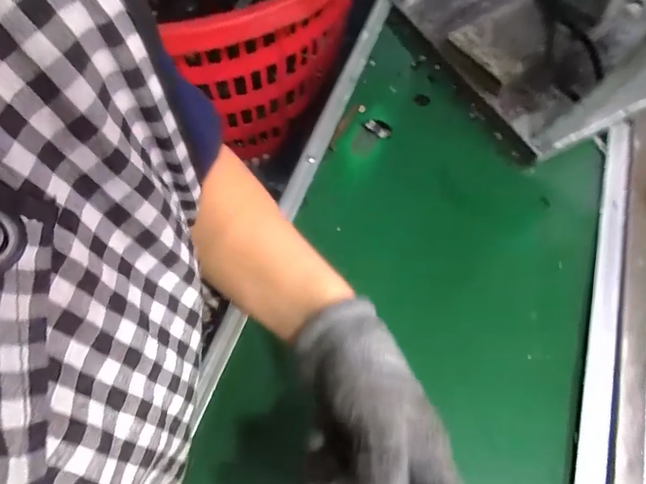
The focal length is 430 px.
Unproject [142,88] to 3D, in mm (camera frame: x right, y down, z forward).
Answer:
(-68, -58, 162)

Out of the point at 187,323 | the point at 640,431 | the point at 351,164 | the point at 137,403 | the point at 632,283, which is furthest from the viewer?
the point at 351,164

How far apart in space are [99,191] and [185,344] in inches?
3.33

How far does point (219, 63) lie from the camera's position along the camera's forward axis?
459 millimetres

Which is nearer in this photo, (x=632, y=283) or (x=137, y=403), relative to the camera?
(x=137, y=403)

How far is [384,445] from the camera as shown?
0.636 feet

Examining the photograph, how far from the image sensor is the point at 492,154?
1.343ft

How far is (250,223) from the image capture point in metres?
0.28

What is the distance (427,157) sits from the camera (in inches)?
16.73

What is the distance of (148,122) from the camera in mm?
177

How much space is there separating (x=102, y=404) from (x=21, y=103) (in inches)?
4.31

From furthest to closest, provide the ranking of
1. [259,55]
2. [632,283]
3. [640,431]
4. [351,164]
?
[259,55] → [351,164] → [632,283] → [640,431]

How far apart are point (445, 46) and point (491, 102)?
0.262 ft

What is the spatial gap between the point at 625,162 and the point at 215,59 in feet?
1.33

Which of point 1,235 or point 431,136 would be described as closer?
point 1,235

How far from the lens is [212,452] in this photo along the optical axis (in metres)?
0.31

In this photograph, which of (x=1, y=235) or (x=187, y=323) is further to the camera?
(x=187, y=323)

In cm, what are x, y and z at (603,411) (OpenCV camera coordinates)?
(18.9, 11.5, 29.2)

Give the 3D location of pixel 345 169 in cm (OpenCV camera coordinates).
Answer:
(2.2, -7.1, 42.3)

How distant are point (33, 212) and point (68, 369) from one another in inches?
2.18

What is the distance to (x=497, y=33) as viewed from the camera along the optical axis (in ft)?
1.40

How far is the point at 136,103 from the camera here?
16.8cm

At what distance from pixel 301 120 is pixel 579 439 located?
1.798ft
